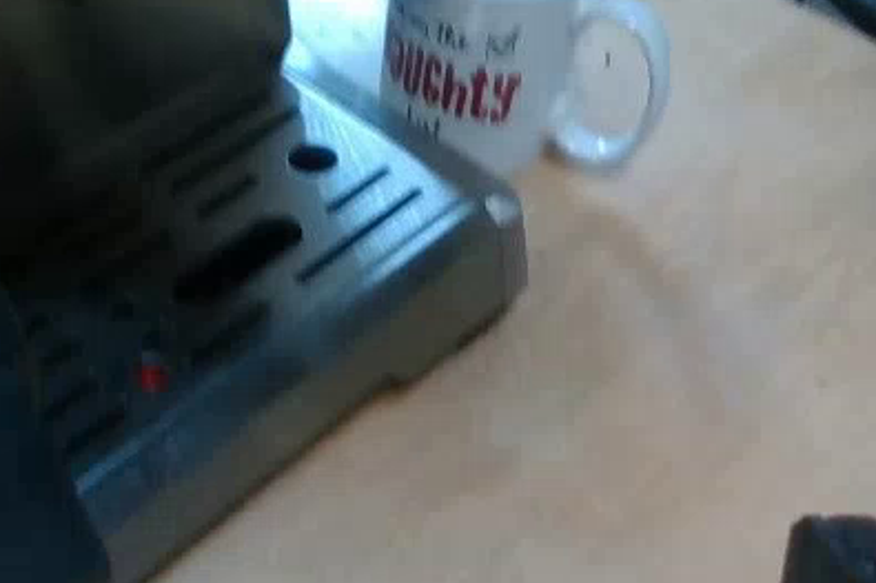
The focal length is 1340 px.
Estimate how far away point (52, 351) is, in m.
0.428
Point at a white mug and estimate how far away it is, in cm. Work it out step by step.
Location: (495, 1)
Endpoints: (390, 17), (665, 46)
Size in the image = sqrt((665 - 390)**2 + (46 - 17)**2) = 277 px
Actual size ~ 10.9 cm
Depth = focal length * actual size / size in the image = 1340 * 10.9 / 277 = 52.7 cm
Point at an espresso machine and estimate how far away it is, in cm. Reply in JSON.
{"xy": [7, 253], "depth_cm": 45.6}
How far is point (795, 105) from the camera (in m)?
0.627
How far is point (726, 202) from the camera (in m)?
0.579
